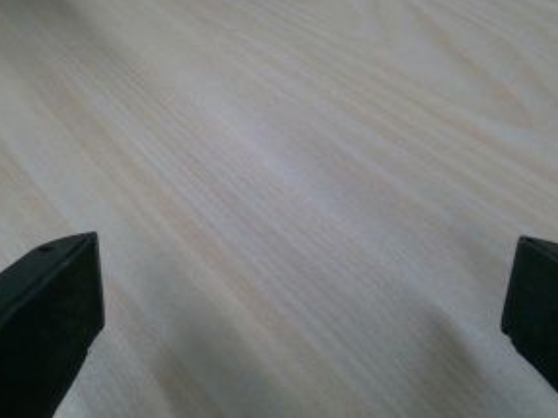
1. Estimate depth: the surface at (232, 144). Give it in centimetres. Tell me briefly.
Estimated at 14.3 cm.
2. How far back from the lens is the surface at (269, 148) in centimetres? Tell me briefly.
The depth is 14.2 cm.
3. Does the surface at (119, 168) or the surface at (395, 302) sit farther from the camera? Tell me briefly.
The surface at (119, 168) is further.
